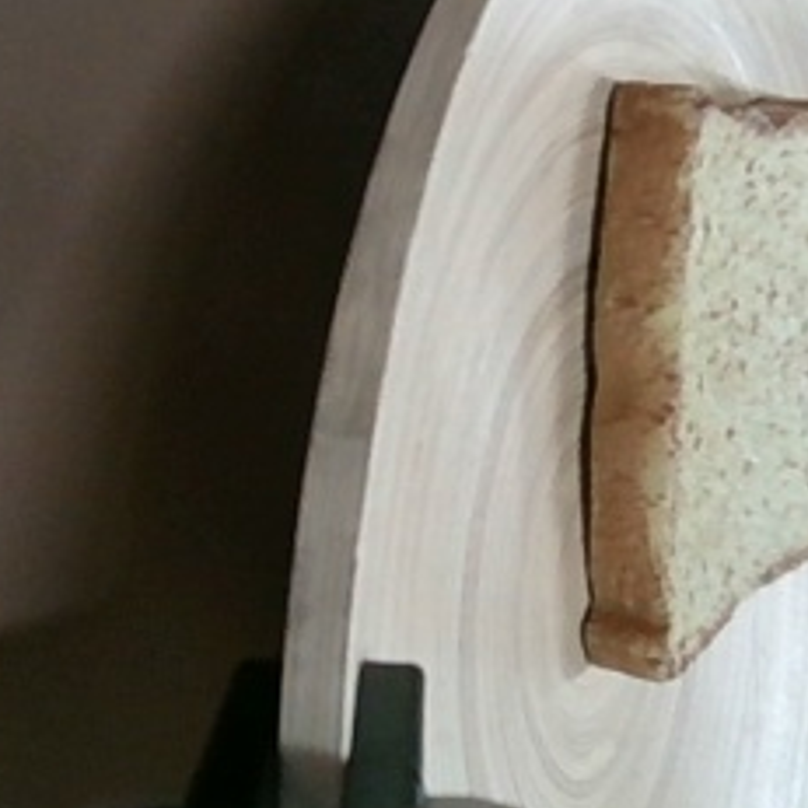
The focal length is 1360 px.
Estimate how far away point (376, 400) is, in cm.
15.2
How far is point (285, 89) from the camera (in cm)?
21.0
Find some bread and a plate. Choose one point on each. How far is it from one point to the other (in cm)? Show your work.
Bread: at (764, 351), depth: about 28.7 cm
Plate: at (484, 376), depth: about 23.1 cm
Difference across the image: about 6.3 cm
Depth difference = 28.7 - 23.1 = 5.6 cm
Straight-line distance = sqrt(difference across the image^2 + depth difference^2) = sqrt(6.3^2 + 5.6^2) = 8.4 cm
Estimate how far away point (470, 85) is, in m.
0.18
